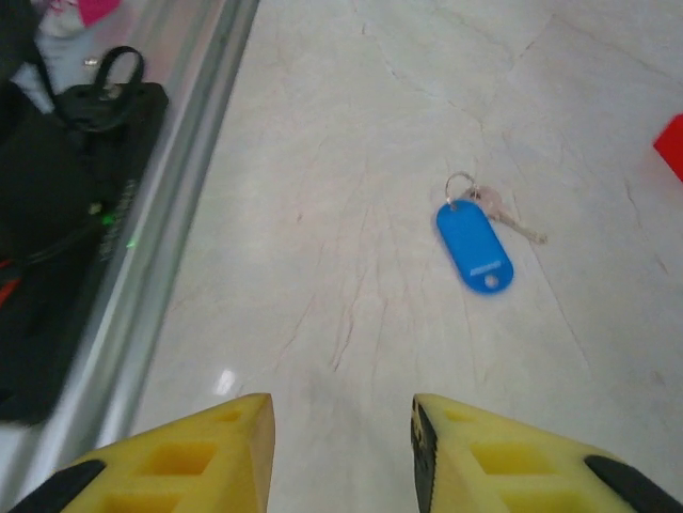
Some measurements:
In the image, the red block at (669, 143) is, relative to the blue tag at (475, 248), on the right.
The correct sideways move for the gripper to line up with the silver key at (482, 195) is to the right.
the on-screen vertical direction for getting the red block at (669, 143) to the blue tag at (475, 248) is down
